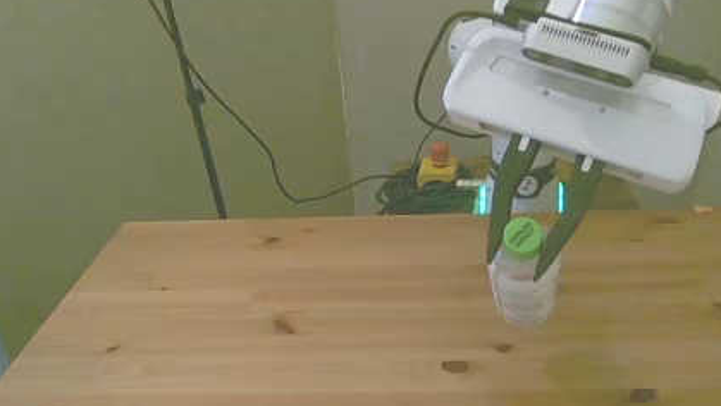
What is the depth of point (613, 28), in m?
0.49
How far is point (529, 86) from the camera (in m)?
0.52
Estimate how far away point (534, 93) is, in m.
0.52
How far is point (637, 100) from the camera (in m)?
0.50
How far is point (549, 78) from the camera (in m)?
0.52
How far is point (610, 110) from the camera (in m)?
0.50
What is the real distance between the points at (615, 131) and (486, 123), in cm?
10.7
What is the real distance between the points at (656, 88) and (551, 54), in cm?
8.3
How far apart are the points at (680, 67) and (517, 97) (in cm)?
12.4
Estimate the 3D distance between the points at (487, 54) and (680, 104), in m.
0.15
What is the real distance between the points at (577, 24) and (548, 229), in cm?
15.2
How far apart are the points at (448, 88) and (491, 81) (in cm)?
3.4
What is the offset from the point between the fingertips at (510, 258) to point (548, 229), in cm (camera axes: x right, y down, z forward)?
2.7, -2.2, -1.4
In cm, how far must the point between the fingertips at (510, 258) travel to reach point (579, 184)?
7.6
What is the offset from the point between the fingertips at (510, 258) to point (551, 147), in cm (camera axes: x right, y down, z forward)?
3.5, -8.9, 2.0
